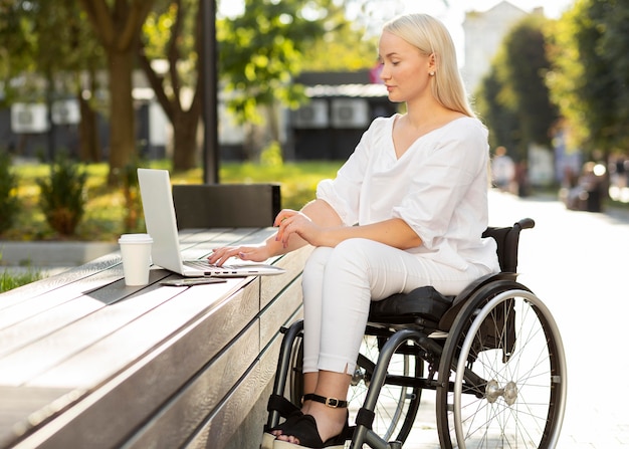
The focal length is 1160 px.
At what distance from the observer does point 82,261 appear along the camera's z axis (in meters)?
12.3

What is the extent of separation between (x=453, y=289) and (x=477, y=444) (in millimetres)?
1072

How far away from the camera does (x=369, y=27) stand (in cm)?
2616

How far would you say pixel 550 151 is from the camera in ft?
184

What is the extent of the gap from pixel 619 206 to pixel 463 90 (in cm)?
2829

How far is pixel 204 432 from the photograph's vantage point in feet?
9.87

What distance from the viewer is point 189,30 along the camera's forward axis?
33.8 metres

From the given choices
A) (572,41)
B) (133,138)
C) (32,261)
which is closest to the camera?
(32,261)

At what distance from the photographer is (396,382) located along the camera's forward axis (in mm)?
3898

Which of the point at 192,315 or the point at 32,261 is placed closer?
the point at 192,315

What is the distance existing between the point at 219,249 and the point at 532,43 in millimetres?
55173

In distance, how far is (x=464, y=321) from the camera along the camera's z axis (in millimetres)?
3693

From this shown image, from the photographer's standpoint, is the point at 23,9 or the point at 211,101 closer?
the point at 211,101

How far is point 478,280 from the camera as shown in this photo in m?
3.92

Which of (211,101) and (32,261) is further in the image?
(32,261)

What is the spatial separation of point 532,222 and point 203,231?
9.61 ft

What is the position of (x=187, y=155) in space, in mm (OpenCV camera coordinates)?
(-2964, -1617, 27047)

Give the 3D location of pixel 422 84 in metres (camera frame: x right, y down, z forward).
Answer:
(0.38, -0.49, 4.09)

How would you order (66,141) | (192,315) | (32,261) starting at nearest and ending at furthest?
(192,315) → (32,261) → (66,141)

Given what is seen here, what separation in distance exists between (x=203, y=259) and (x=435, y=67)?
125 centimetres

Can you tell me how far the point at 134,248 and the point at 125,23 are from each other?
17.0 meters

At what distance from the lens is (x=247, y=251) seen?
4.27m

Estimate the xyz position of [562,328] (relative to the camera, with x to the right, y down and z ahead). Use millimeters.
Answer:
(1753, 740, 8211)
